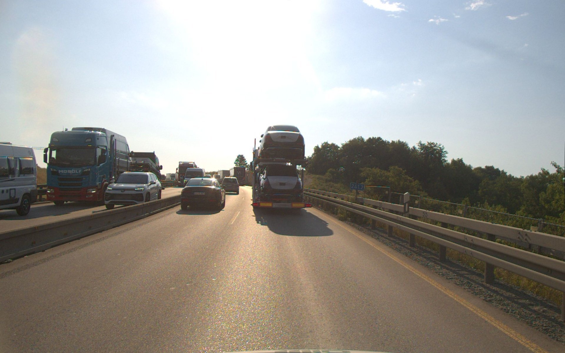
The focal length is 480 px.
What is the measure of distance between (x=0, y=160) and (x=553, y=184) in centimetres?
2149

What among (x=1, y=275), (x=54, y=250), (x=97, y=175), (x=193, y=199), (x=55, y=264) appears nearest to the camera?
(x=1, y=275)

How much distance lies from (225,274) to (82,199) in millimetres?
18103

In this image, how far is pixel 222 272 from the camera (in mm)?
7426

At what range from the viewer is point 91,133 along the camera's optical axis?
23.6 m

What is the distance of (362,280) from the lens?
23.5 feet

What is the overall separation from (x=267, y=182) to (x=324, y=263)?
11135 millimetres

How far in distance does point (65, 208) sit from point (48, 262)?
14526mm

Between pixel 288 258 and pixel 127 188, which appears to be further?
pixel 127 188

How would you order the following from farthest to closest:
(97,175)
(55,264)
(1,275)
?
(97,175) → (55,264) → (1,275)

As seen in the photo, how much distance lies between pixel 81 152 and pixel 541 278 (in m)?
24.1

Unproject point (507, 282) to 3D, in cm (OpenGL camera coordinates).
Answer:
(421, -198, -910)

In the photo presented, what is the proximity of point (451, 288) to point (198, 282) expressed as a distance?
3667 mm

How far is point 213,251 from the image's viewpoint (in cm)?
998

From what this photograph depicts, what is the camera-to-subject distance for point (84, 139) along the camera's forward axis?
23364mm

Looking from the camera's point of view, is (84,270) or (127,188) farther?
(127,188)

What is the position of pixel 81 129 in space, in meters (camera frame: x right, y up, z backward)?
(-11.08, 2.24, -25.60)

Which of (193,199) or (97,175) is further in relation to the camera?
(97,175)

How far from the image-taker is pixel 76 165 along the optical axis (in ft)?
75.8

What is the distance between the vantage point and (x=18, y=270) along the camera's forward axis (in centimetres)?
765

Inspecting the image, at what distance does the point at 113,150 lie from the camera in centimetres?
2562

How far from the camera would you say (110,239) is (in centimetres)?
1159

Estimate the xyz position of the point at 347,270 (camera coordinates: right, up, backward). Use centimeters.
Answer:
(101, -155, -800)
